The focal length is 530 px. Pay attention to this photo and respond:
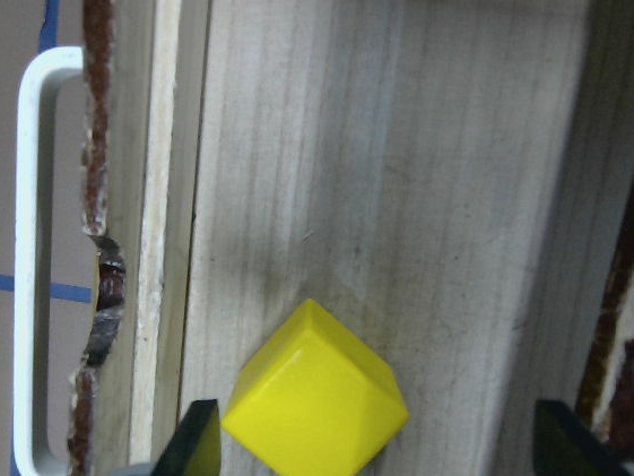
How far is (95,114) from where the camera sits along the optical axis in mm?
151

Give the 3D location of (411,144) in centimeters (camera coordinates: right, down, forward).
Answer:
(4.1, -4.1, 22.8)

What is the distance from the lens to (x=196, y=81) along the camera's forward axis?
0.213m

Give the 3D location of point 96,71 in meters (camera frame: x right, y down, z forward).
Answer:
(-0.061, -0.046, 0.149)

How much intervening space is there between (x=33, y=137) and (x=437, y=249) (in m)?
0.164

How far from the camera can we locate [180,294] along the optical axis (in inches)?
8.94

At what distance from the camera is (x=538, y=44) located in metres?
0.220

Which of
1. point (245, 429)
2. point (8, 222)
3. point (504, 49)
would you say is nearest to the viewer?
point (245, 429)

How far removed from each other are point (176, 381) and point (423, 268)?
123 millimetres

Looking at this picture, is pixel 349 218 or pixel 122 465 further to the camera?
pixel 349 218

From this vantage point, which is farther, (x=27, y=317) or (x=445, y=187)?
(x=445, y=187)

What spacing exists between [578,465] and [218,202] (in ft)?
0.558

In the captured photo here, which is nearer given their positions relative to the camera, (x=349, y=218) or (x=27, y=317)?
(x=27, y=317)

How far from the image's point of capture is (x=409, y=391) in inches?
9.65

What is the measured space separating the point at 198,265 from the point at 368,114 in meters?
0.101

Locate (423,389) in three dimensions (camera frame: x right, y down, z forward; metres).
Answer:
(0.050, 0.071, 0.245)

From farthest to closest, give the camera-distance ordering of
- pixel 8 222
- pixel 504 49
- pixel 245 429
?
pixel 8 222 → pixel 504 49 → pixel 245 429

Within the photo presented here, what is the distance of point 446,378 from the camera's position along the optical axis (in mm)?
244

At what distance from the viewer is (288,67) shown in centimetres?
22.5

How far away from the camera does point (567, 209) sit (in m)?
0.230

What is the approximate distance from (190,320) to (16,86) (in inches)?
7.96

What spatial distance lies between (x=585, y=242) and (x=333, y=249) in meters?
0.112

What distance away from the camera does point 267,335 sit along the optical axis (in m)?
0.243
